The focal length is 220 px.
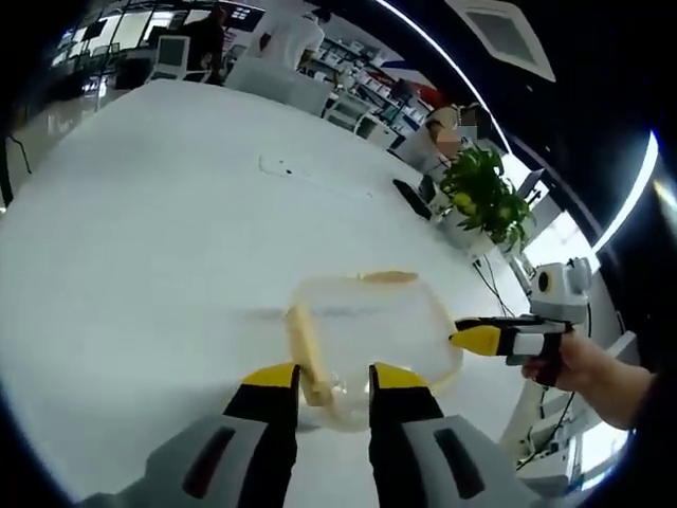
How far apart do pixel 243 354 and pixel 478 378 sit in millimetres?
387

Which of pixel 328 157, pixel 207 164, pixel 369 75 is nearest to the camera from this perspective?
pixel 207 164

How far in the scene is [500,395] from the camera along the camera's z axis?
12.16 inches

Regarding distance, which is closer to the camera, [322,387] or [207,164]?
[322,387]

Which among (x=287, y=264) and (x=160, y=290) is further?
(x=287, y=264)

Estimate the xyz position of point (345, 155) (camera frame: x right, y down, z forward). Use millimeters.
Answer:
(31, -317, 614)

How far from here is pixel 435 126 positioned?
116.4cm

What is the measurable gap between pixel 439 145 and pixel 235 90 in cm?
120.5

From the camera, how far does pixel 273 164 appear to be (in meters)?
0.362

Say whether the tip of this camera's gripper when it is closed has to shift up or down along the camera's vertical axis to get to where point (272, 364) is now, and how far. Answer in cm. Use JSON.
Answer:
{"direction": "down", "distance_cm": 3.5}

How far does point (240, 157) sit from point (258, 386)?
1.185ft

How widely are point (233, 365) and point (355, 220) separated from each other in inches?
12.05

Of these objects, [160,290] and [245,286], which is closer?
[160,290]

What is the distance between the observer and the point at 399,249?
0.411 meters

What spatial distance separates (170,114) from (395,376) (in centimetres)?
56.7

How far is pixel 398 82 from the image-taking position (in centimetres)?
303.6

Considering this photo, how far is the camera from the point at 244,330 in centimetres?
17.3

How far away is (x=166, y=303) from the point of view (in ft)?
0.475

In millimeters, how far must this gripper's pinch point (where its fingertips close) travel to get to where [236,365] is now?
86

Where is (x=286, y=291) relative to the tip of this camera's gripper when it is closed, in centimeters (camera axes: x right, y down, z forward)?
(-4.7, -2.0, 9.7)

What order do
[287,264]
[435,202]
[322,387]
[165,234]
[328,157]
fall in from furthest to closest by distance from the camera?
[435,202] > [328,157] > [287,264] > [165,234] > [322,387]

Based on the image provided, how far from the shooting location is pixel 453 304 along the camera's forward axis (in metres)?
0.403

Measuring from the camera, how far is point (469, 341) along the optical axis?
0.168 m

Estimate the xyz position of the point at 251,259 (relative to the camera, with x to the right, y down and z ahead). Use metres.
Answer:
(-0.087, -0.002, 0.221)

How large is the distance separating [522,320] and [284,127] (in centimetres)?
65.5

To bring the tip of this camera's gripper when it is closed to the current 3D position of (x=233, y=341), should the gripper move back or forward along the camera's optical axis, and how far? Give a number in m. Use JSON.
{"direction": "forward", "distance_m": 0.038}

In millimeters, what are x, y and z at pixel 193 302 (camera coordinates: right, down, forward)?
(-120, 34, 160)
